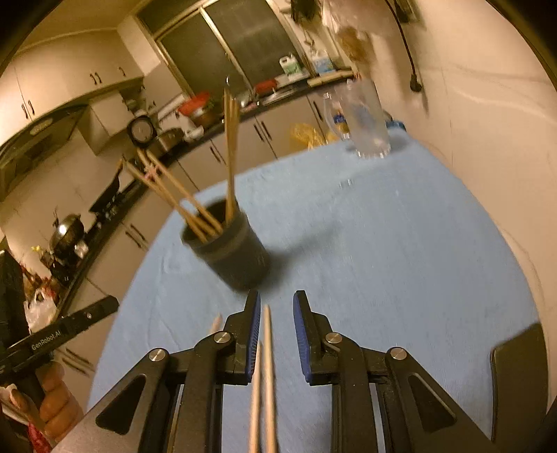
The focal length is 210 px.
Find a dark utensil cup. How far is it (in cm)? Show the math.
Location: (236, 255)
Edge pixels: (210, 267), (250, 225)
Span in the image = √((250 − 210)² + (267 − 225)²) = 58 px
Physical span ≈ 6.7 cm
Depth = focal length × physical span / span in the image = 210 × 6.7 / 58 = 24.3 cm
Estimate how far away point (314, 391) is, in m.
0.15
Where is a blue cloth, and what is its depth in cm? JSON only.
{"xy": [389, 247], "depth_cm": 22.5}
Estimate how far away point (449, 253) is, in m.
0.18
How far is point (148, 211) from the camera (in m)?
1.17
